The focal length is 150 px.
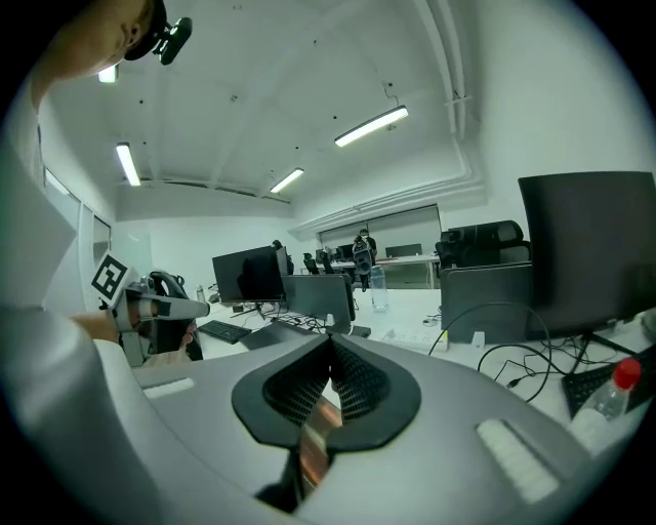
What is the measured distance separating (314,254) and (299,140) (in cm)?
352.4

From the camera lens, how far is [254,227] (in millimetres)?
4299

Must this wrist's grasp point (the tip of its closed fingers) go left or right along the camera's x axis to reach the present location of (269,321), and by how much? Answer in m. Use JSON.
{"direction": "left", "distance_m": 0.363}

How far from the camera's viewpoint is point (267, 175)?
372.0 centimetres

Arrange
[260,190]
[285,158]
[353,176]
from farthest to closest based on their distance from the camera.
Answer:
1. [260,190]
2. [353,176]
3. [285,158]

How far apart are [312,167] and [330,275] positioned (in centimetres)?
381.5

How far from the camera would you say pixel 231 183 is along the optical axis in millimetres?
3639

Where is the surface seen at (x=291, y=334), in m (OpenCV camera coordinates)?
(-0.172, 0.343, 0.646)

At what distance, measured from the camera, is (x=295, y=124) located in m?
2.20

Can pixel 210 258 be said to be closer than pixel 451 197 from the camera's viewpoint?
No

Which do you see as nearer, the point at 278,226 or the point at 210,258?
the point at 210,258

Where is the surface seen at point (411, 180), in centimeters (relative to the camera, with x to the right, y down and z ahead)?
(168.1, -160.5, 275.4)

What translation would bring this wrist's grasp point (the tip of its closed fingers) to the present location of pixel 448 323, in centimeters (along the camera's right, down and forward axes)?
(38.1, 15.0, 28.7)

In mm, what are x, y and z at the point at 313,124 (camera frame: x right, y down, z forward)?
(-298, -2423, 2249)

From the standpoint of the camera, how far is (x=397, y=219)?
11.272 ft

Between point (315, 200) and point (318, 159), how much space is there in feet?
4.71

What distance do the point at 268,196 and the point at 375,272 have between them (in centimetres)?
511.6

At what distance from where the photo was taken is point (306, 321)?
2.617 feet

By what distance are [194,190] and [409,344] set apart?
16.493 feet

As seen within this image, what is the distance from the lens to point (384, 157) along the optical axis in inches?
117.00

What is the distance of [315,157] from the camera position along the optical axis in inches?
126.54

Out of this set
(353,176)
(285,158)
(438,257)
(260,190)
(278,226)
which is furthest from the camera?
(278,226)

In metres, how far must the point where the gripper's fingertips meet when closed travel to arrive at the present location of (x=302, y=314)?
0.85

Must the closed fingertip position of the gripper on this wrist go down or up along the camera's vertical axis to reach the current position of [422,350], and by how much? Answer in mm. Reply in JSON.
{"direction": "down", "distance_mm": 246}

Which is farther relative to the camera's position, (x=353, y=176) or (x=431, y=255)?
(x=353, y=176)

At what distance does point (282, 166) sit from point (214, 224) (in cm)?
228.7

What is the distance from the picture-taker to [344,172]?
12.226ft
